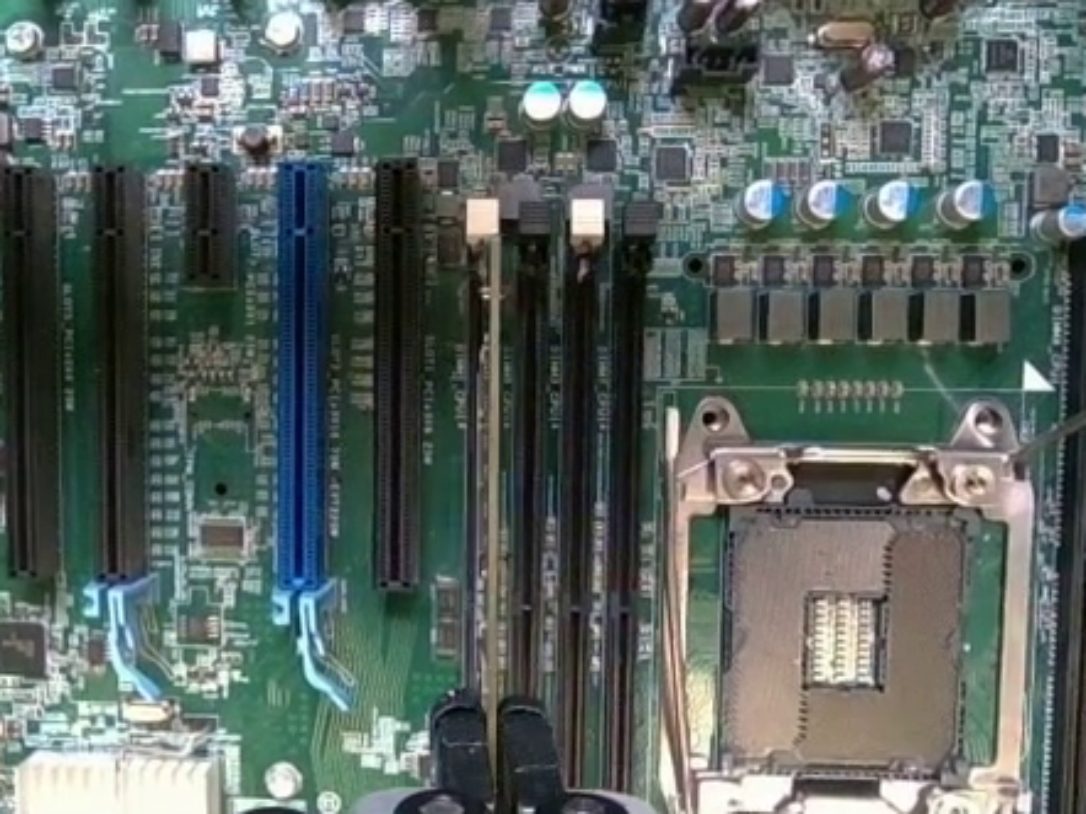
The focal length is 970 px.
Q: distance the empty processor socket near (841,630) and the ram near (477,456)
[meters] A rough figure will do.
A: Around 0.09 m
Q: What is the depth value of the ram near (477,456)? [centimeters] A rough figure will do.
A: Around 21 cm
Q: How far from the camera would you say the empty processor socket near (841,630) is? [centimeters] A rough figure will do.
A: Around 21 cm
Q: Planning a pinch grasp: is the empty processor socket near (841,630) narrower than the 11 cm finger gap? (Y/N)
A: Y
